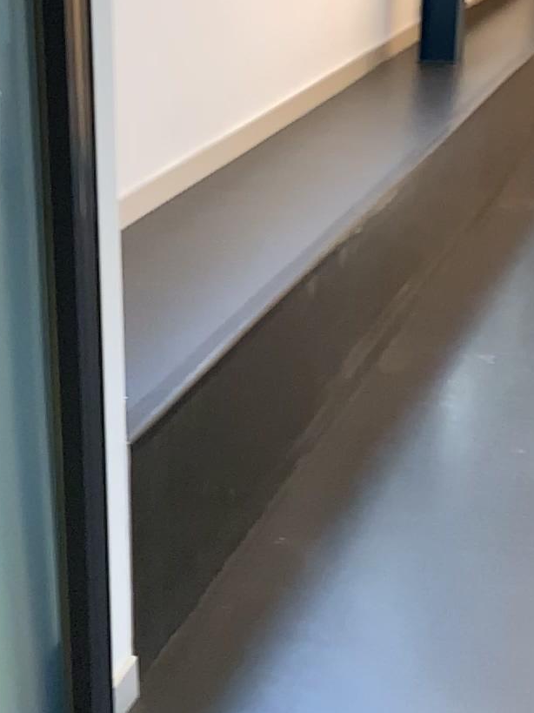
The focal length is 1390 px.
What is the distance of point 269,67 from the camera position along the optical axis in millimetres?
4411

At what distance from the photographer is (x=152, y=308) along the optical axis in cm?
288

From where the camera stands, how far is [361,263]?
384cm

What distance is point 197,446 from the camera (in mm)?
2718

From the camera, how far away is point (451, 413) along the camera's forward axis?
364 cm

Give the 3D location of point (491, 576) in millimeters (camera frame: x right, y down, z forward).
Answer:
(458, 448, 2896)

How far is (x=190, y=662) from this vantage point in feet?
8.50

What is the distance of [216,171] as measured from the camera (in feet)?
13.2

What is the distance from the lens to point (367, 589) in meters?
2.84

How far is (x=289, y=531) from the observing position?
3065mm
